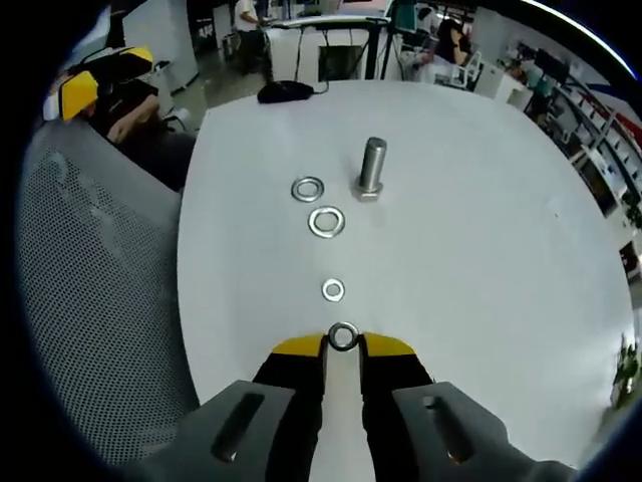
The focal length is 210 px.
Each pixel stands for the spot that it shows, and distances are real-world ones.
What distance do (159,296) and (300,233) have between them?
0.17 metres

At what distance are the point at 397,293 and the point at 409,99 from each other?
0.42 metres

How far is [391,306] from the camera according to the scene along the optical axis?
0.559 ft

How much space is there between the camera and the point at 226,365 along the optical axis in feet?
0.46

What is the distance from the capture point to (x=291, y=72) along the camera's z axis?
1.40m

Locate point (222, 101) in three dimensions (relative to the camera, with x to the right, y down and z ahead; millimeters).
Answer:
(-1496, -1812, 2050)

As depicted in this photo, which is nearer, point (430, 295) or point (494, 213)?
point (430, 295)

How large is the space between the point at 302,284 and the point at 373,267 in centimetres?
6.5

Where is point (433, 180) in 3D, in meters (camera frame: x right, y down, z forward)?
(0.126, -0.077, 0.245)

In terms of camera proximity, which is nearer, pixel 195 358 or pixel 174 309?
pixel 195 358

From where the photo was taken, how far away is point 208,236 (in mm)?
198

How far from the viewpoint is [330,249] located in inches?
7.68

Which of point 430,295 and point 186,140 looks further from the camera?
point 186,140

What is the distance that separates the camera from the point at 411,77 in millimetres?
1566

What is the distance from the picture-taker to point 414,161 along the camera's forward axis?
261 millimetres

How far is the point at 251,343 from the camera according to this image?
5.96 inches

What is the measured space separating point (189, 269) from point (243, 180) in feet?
0.41

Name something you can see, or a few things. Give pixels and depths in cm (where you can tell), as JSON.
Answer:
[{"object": "upright steel threaded stud", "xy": [371, 168], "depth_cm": 18.9}, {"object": "wide white table", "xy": [471, 250], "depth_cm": 19.8}, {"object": "small silver washer", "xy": [343, 336]}]
